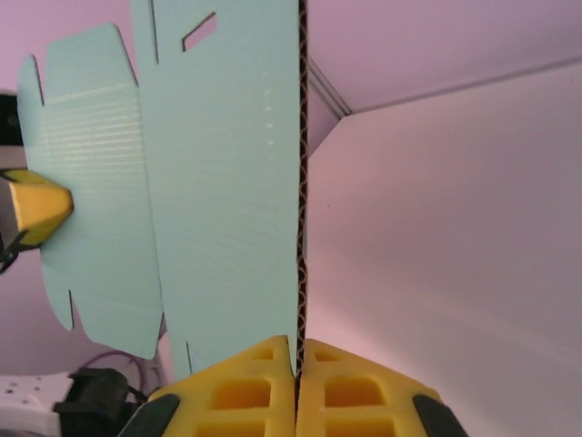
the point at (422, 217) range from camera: 45.4 cm
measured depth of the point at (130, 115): 19.9 cm
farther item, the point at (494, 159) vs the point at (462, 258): the point at (494, 159)
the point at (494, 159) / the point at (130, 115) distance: 40.9 cm
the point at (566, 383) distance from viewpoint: 24.3 cm
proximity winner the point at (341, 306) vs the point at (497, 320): the point at (497, 320)
